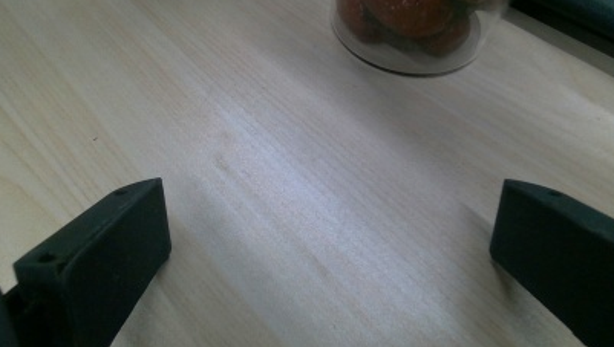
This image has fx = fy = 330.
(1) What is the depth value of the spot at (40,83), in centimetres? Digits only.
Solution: 12.2
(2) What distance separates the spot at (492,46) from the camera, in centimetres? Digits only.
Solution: 13.5
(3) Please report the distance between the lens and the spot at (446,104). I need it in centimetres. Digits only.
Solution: 12.1
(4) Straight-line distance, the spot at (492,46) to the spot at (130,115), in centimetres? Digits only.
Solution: 14.3
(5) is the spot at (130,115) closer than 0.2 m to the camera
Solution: Yes
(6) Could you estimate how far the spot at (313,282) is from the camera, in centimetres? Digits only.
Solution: 9.3
